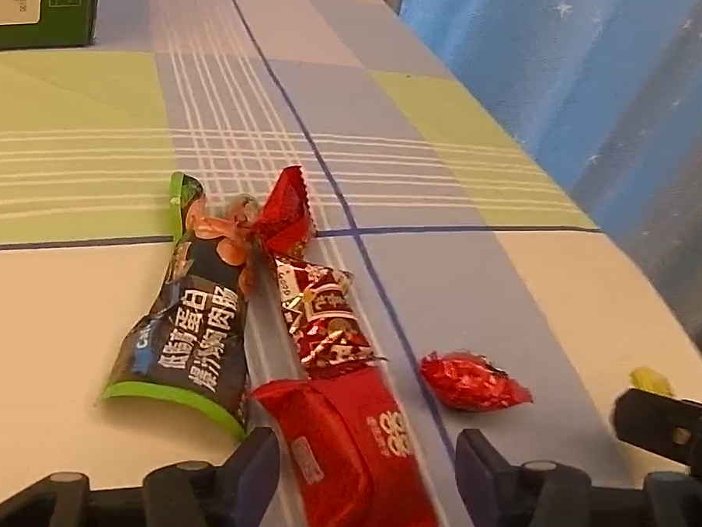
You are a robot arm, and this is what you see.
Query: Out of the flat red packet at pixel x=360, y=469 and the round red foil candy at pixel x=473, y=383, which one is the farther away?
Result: The round red foil candy is more distant.
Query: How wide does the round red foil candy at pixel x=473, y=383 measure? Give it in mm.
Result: 20 millimeters, roughly.
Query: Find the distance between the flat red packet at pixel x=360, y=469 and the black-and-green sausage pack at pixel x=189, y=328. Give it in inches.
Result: Somewhere around 2.7 inches.
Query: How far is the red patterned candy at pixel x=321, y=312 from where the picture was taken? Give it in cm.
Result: Maybe 19.8 centimeters.
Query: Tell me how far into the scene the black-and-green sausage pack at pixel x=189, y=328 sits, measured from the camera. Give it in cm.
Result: Estimated at 17.6 centimeters.
